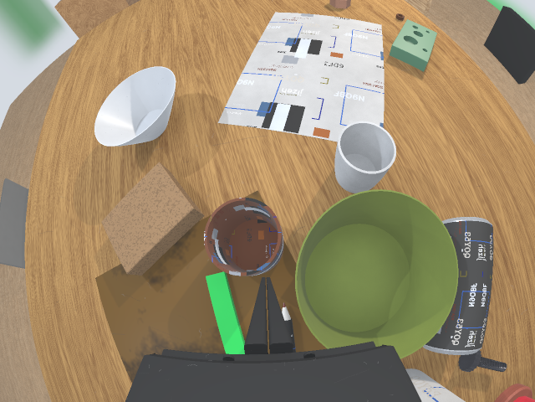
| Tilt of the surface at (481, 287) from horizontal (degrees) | 4 |
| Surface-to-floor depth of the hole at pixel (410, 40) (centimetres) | 0.8 |
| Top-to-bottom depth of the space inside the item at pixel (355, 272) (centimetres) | 8.0 |
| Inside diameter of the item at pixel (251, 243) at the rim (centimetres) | 5.9 |
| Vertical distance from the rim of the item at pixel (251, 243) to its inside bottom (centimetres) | 5.5 |
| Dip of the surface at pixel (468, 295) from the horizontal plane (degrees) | 21 |
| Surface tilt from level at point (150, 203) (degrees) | 0 |
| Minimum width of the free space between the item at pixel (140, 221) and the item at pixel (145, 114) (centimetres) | 3.8 |
